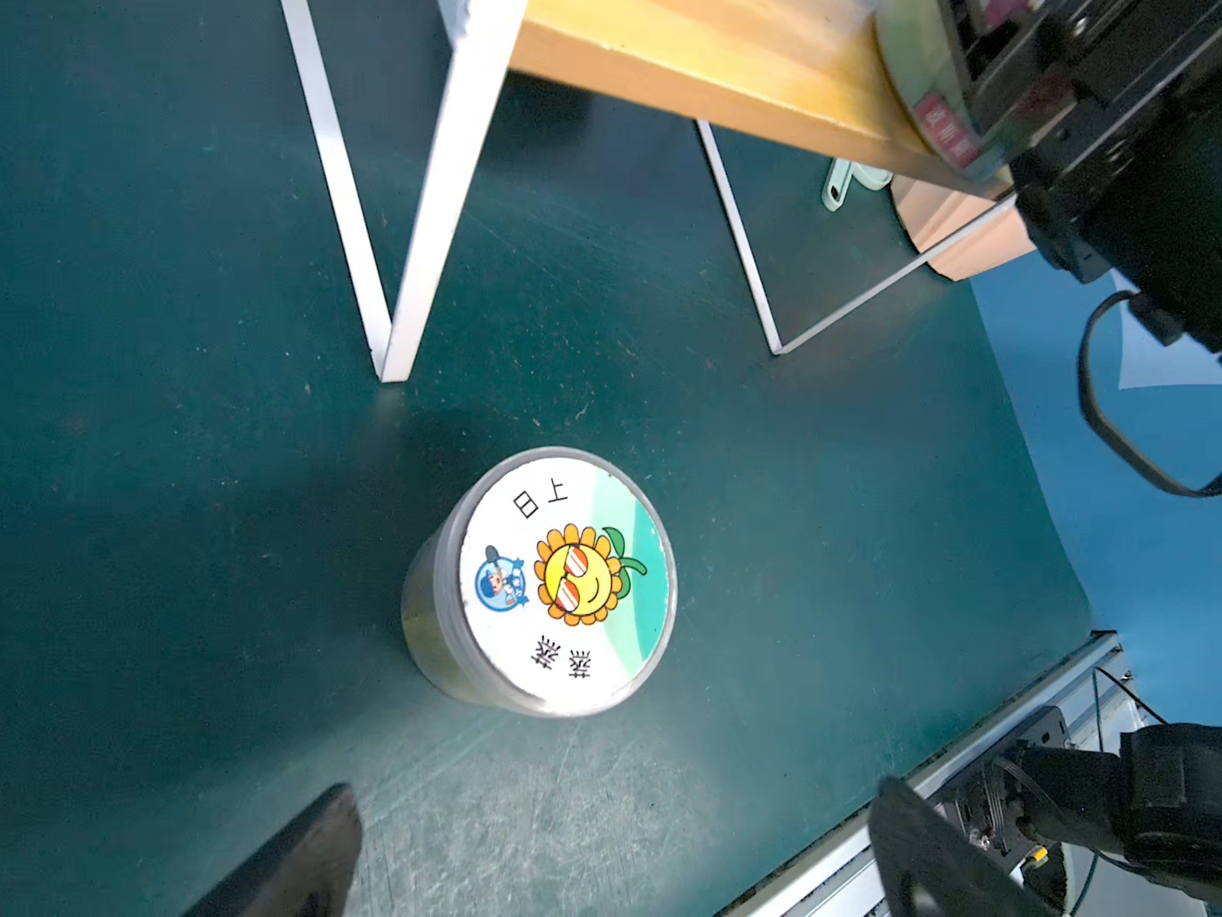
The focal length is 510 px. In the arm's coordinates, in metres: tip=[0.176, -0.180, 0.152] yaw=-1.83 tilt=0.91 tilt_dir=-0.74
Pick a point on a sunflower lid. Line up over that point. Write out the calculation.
Sunflower lid: at (567, 578)
Where the gripper would land: (444, 715)
Offset right in the picture ≈ 0.015 m
Offset up in the picture ≈ 0.042 m
Picture right, in the arm's axes = (cos(yaw), sin(yaw)) = (cos(-1.83), sin(-1.83)) = (-0.256, -0.967)
Picture up, in the arm's axes = (-sin(yaw), cos(yaw)) = (0.967, -0.256)
Move = offset right × picture right + offset up × picture up = 0.015 × (-0.256, -0.967) + 0.042 × (0.967, -0.256) = (0.037, -0.025) m
New position = tip + move = (0.176, -0.180) + (0.037, -0.025) = (0.213, -0.205) m
Length of the move = √(0.037² + (-0.025)²) = 0.045 m
Lined up before moving (within 0.02 m)? 0.045 ≥ 0.02, so no
